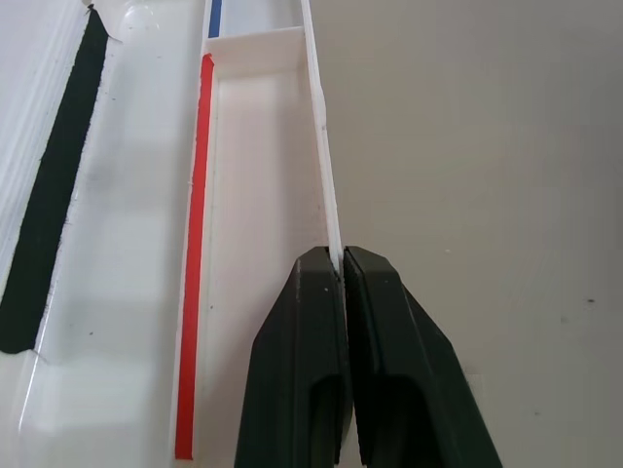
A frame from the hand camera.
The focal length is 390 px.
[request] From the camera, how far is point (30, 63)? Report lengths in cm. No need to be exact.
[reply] 12 centimetres.
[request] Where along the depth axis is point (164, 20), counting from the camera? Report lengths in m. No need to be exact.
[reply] 0.17 metres.
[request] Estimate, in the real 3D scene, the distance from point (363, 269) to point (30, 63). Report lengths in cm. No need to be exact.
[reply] 12 centimetres.
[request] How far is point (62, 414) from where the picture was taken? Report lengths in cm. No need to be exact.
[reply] 10 centimetres.
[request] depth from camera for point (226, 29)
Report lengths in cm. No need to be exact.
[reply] 17 centimetres.
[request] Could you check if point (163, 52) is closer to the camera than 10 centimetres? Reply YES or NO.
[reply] NO.
